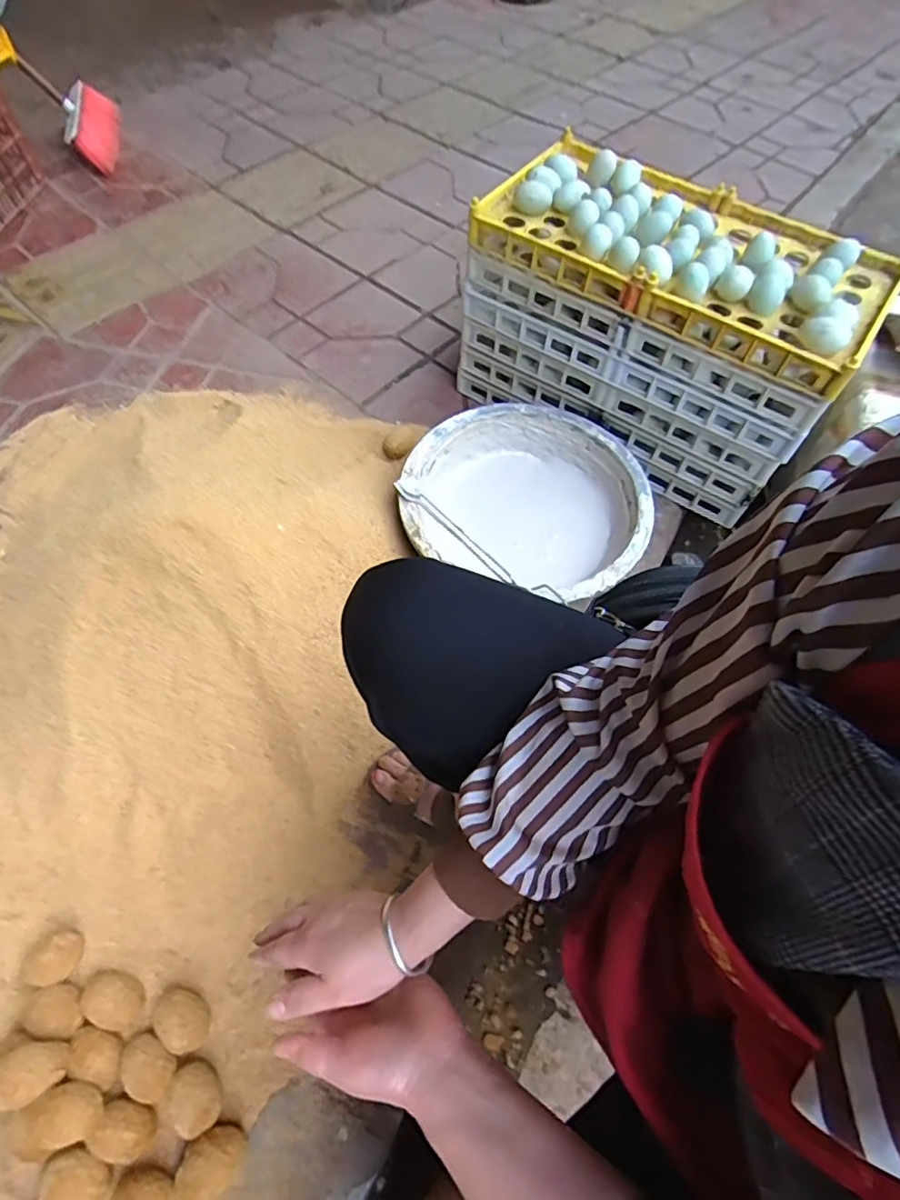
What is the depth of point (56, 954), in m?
0.622
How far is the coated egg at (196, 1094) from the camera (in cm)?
59.0
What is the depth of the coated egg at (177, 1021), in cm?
61.8
